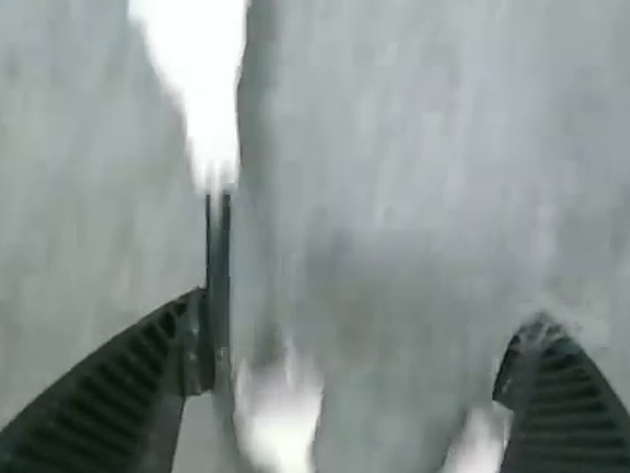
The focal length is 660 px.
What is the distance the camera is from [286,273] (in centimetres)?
17.0

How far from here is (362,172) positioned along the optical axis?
0.520ft

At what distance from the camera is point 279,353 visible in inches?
7.16

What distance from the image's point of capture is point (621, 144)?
16.0 centimetres

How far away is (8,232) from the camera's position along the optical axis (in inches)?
6.21

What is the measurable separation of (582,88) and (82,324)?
0.445ft

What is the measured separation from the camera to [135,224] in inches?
6.30

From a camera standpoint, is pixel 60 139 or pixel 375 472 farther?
pixel 375 472

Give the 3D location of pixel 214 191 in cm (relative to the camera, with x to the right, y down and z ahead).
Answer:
(-2.4, -1.1, 15.8)

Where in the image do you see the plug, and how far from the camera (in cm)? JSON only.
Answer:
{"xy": [188, 18], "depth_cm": 13.9}

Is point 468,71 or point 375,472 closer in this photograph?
point 468,71

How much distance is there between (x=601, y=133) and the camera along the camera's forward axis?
6.22 inches

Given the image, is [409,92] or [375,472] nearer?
[409,92]

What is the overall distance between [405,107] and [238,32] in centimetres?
4.1

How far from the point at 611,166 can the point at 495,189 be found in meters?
0.027

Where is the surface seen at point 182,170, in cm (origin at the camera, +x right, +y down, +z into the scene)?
(-3.1, -1.6, 15.4)

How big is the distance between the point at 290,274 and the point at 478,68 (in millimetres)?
67

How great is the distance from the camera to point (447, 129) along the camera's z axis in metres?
0.155
